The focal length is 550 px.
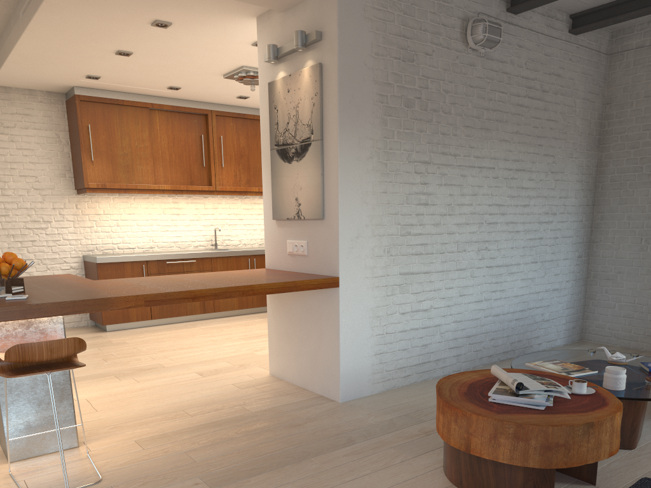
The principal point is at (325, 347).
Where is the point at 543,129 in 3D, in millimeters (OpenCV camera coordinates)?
(1948, -1946, 4945)

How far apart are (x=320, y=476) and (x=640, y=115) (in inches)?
187

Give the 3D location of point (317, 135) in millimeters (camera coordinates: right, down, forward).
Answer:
(-54, -1446, 3775)

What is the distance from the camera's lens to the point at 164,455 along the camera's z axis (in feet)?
10.4

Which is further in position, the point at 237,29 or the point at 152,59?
the point at 152,59

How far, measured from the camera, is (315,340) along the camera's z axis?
4187 mm

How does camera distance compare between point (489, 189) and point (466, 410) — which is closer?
point (466, 410)

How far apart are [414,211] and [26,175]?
4865 millimetres

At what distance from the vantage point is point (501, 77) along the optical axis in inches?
177

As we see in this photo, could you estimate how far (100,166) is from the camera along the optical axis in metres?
6.55

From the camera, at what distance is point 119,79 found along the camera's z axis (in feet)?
19.5

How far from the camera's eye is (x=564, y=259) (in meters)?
5.50

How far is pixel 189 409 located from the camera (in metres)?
3.95

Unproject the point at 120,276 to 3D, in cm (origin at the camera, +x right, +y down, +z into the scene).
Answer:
(-249, -86, 673)

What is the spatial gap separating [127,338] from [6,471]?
3552 mm

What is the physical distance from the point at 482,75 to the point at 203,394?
131 inches

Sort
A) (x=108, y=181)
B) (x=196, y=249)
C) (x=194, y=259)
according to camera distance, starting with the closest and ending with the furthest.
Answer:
(x=108, y=181) < (x=194, y=259) < (x=196, y=249)

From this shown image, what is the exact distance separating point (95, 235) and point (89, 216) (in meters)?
0.23

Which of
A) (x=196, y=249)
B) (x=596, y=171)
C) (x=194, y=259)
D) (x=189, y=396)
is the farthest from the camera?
(x=196, y=249)

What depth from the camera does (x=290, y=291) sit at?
3622 millimetres

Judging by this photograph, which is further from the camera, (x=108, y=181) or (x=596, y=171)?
(x=108, y=181)

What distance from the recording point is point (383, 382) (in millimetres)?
4280

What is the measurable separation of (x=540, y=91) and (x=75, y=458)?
4666mm
